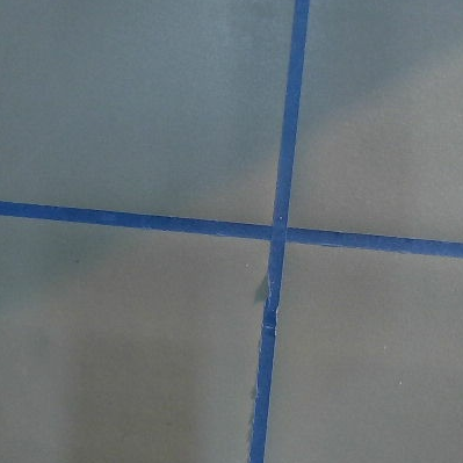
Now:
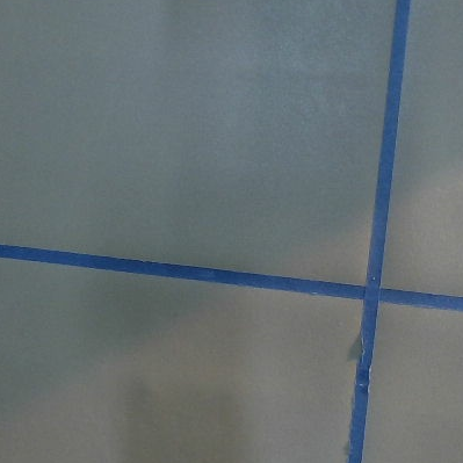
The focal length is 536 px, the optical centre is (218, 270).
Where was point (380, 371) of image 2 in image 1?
[287, 313]
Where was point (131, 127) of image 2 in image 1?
[27, 63]
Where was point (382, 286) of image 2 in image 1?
[289, 225]
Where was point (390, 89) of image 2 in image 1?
[296, 20]
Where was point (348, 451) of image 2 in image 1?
[255, 395]
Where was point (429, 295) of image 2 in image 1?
[337, 233]
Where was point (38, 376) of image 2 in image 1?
out of view
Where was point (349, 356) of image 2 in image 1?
[256, 299]
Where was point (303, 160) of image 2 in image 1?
[207, 96]
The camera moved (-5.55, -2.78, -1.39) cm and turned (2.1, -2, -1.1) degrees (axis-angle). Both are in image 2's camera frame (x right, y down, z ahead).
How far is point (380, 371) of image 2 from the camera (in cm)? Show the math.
Match in image 1: (287, 313)
Lens distortion: small
Corrected for the turn = (287, 313) rotated by (-2.1, 2, 1.1) degrees = (305, 335)
Shift in x = 305 - 380 = -75 px
Pixels from centre = 305 - 218 = 87 px
Depth = (focal length · move right - pixels from centre · move ahead) / shift = (536 · (-5.55) - 87 · (-1.39)) / (-75) = (-2974.8 - (-120.93)) / (-75) = -2853.87 / (-75) = 38.1 cm
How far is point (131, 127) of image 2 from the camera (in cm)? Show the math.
Match in image 1: (27, 63)
Lens distortion: small
Corrected for the turn = (27, 63) rotated by (-2.1, 2, 1.1) degrees = (54, 84)
Shift in x = 54 - 131 = -77 px
Pixels from centre = 54 - 218 = -164 px
Depth = (focal length · move right - pixels from centre · move ahead) / shift = (536 · (-5.55) - (-164) · (-1.39)) / (-77) = (-2974.8 - 227.96) / (-77) = -3202.76 / (-77) = 41.6 cm
